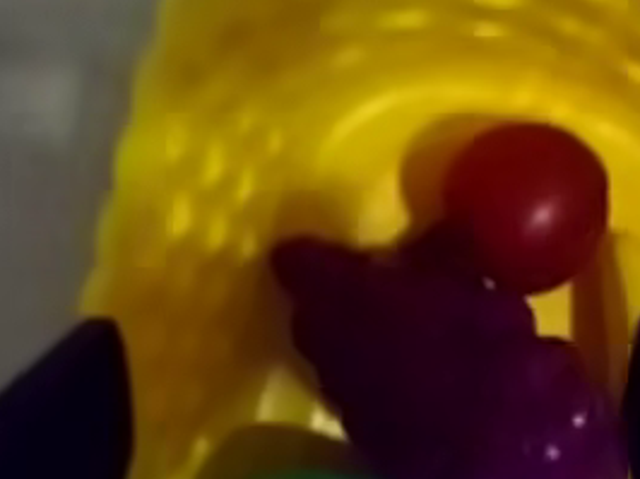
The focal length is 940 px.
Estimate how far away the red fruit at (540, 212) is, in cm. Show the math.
True size ~ 4.9 cm
Edge pixels: (448, 166), (597, 241)
Size in the image = sqrt((597 - 448)**2 + (241 - 166)**2) = 167 px
Distance = focal length * true size / size in the image = 940 * 4.9 / 167 = 27.6 cm
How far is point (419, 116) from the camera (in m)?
0.293
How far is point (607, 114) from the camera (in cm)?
28.7
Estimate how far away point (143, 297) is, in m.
0.200
